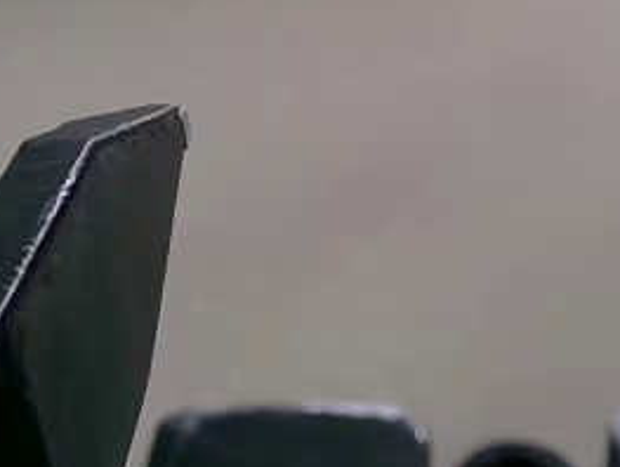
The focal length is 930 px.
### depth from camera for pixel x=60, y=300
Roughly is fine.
Approx. 0.07 meters

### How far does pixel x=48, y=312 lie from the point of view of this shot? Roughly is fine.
Approx. 0.07 meters

